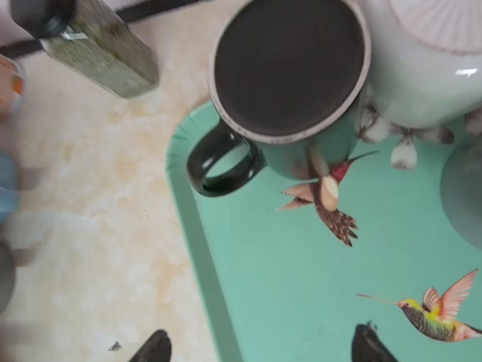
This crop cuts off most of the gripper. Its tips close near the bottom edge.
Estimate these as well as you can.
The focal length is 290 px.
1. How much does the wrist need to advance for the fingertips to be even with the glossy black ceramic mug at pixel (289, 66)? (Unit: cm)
Around 8.3 centimetres to go.
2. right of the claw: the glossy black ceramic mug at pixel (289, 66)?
Yes.
